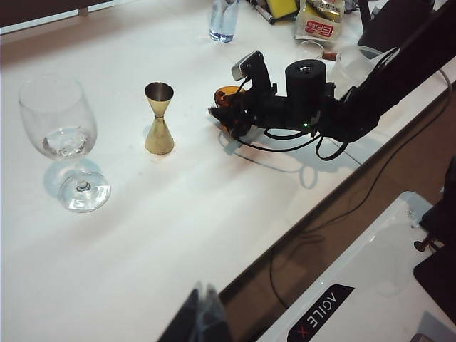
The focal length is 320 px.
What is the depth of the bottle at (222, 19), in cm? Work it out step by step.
Real size ≈ 6.0 cm
Endpoints: (211, 18), (236, 21)
Size in the image = √((236 - 211)² + (21 - 18)²) = 25 px
Distance = focal length · real size / size in the image = 320 · 6.0 / 25 = 76.8 cm
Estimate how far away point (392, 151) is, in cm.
173.2
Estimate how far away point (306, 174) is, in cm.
61.3
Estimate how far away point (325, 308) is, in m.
0.473
